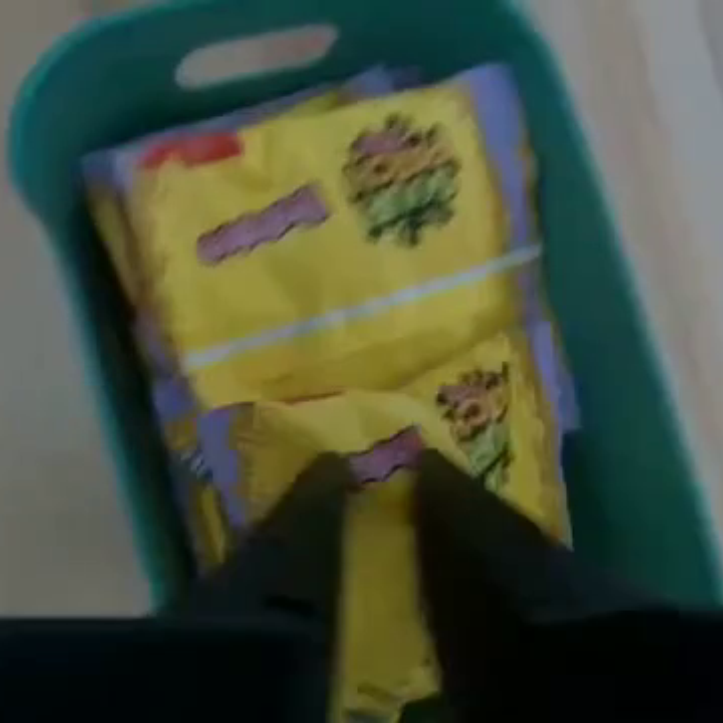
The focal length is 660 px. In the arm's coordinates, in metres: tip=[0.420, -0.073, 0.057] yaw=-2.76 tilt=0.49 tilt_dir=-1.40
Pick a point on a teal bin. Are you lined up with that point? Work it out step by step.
Teal bin: at (103, 97)
Going straight down, the gripper lands at: (360, 476)
Offset right in the image ≈ -0.048 m
Offset up in the image ≈ 0.072 m
Image right, in the arm's axes = (cos(yaw), sin(yaw)) = (cos(-2.76), sin(-2.76)) = (-0.928, -0.372)
Image up, in the arm's axes = (-sin(yaw), cos(yaw)) = (0.372, -0.928)
Move = offset right · image right + offset up · image up = -0.048 · (-0.928, -0.372) + 0.072 · (0.372, -0.928) = (0.071, -0.049) m
Goal = tip + move = (0.420, -0.073) + (0.071, -0.049) = (0.491, -0.122) m
Length of the move = √(0.071² + (-0.049)²) = 0.086 m
Lined up (within 0.02 m)? 0.086 ≥ 0.02, so no
